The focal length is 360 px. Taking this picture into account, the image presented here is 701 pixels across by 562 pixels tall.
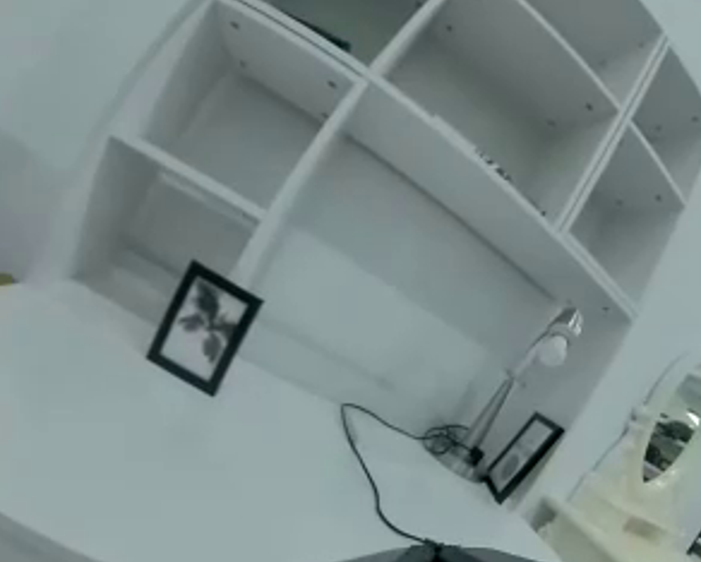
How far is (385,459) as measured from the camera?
1.848 ft

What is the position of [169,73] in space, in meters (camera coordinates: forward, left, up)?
(0.530, 0.279, 0.319)

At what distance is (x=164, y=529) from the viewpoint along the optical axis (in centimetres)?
22.2

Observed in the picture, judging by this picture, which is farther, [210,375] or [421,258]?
[421,258]

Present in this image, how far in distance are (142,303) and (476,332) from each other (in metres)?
0.728

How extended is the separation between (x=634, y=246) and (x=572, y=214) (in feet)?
0.969

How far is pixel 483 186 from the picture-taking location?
0.604 m

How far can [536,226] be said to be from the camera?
59.8cm

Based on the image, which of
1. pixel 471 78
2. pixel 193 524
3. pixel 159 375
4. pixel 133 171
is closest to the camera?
pixel 193 524

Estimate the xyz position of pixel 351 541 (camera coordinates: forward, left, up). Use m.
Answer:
(0.308, 0.009, -0.259)

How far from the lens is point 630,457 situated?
34.78 inches

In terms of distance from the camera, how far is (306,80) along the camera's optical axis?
1.990 feet

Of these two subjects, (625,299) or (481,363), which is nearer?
(625,299)

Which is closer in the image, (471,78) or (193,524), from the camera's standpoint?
(193,524)

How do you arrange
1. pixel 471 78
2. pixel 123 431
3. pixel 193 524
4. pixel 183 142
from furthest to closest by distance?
pixel 471 78 > pixel 183 142 > pixel 123 431 > pixel 193 524

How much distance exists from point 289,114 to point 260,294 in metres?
0.360

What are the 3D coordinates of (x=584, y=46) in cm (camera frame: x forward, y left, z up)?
(77.7, -55.7, 64.6)

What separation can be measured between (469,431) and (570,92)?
0.759 meters

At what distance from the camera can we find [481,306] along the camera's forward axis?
82.4 centimetres

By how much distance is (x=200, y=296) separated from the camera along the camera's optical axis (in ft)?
1.626

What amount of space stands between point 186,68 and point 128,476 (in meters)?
0.583

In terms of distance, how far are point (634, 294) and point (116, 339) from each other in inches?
37.65

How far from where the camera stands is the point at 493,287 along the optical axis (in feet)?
2.709
